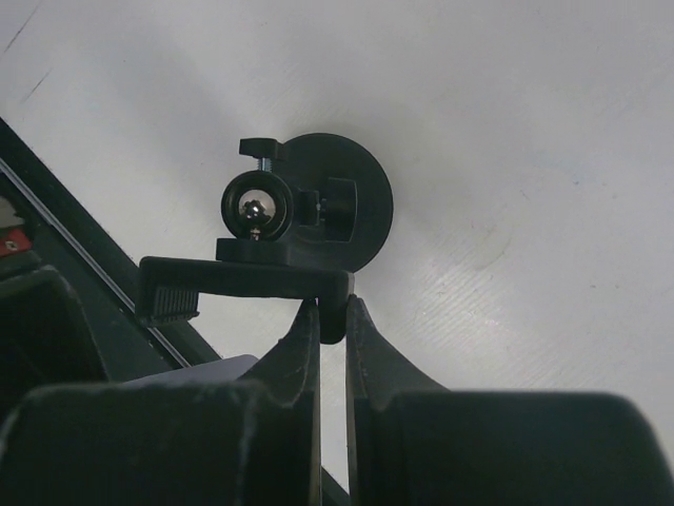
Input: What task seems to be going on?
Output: Gripping a small phone-holder-like mount
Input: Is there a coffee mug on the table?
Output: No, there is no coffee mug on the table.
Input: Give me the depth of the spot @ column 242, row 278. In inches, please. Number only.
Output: 5.6
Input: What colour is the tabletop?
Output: The tabletop is white or light grey.
